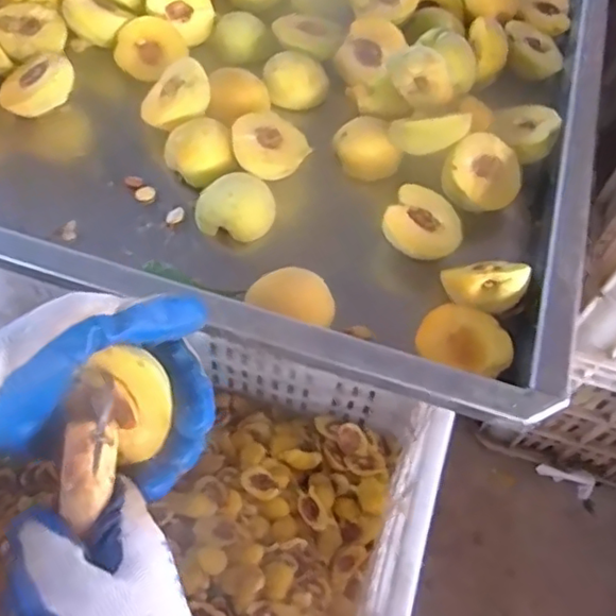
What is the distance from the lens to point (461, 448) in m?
0.895

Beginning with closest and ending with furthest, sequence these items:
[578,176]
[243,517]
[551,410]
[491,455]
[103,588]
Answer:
[103,588] < [551,410] < [578,176] < [243,517] < [491,455]

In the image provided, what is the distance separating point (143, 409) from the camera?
0.306 meters

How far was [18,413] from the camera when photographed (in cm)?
29.3

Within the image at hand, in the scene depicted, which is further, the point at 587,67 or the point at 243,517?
the point at 243,517

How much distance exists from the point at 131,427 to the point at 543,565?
63.8 cm

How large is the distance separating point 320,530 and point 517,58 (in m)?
0.498

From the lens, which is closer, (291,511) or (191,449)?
(191,449)

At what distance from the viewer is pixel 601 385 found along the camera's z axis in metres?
0.645

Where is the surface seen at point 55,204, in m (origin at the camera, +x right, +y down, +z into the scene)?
(-0.198, -0.081, 0.501)

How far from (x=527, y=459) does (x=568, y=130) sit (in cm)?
47.4

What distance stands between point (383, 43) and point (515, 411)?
1.175 ft

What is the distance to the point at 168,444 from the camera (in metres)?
0.307

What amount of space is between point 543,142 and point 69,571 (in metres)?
0.452

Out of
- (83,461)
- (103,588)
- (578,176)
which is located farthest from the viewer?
(578,176)

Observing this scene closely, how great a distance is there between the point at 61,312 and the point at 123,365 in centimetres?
3.9

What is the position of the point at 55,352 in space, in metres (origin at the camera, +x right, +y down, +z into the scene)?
(-0.115, 0.020, 0.291)

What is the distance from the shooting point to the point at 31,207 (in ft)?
1.632

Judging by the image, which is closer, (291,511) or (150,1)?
(150,1)

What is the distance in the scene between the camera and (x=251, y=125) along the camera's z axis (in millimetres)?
506

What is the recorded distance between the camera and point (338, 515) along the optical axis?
683 millimetres

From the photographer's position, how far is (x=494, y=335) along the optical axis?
1.386 ft

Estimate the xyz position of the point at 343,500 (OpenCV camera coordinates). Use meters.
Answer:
(0.038, 0.208, 0.690)
